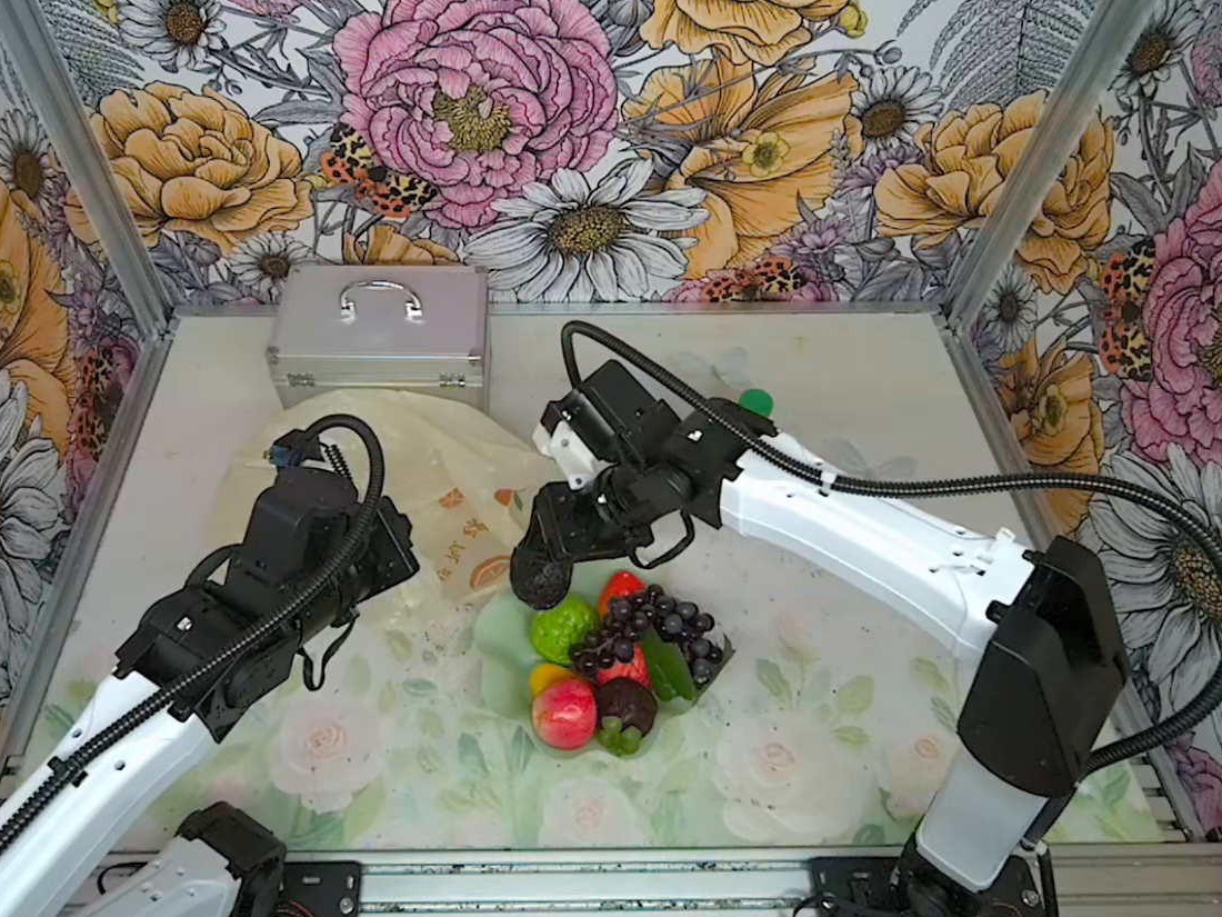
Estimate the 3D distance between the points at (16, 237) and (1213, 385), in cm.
126.8
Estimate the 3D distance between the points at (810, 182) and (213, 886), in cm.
101.8
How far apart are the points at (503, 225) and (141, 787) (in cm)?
84.9
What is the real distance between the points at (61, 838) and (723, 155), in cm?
98.6
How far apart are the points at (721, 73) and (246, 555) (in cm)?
79.3
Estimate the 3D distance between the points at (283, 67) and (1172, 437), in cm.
106.5
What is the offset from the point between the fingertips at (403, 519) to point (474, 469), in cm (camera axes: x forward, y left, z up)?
12.9, -5.7, 3.3
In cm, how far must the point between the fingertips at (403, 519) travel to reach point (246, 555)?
22.6
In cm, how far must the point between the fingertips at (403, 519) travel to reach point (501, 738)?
26.3
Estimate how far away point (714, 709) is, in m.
0.872
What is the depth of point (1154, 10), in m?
0.905
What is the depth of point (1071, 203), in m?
1.047
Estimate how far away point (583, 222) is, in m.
1.173
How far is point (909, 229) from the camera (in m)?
1.190
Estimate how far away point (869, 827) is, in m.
0.802
